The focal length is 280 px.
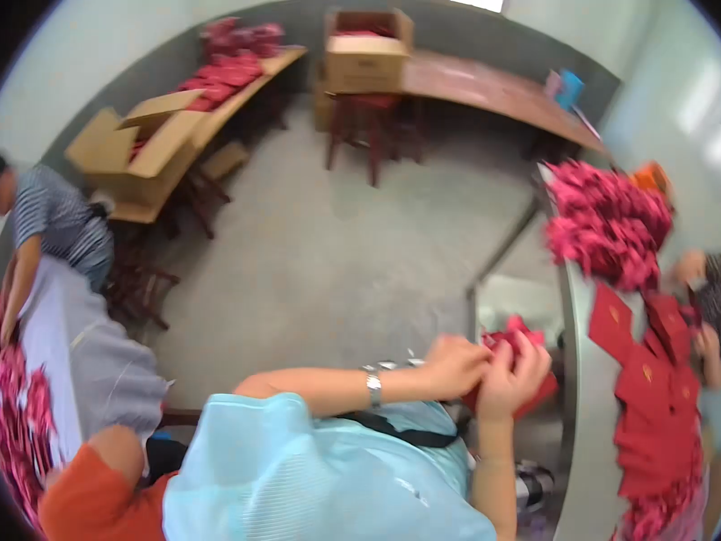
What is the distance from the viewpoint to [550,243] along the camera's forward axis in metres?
0.518

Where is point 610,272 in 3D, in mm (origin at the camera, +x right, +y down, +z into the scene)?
(525, -5, 404)

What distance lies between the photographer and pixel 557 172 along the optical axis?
0.542 metres

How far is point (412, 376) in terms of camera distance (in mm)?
322

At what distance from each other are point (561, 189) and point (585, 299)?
282mm

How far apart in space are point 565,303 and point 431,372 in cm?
35.4

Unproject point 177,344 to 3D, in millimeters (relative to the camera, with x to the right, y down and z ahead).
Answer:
(-1003, 383, 1224)

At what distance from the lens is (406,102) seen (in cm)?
147.5

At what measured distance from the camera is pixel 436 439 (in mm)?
327

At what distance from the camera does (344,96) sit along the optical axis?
1.481 m

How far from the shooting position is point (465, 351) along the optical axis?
0.333 metres

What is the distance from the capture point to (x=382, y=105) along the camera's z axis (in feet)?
4.830

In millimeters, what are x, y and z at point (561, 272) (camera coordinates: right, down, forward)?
(426, -2, 474)

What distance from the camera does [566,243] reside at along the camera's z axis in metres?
0.466
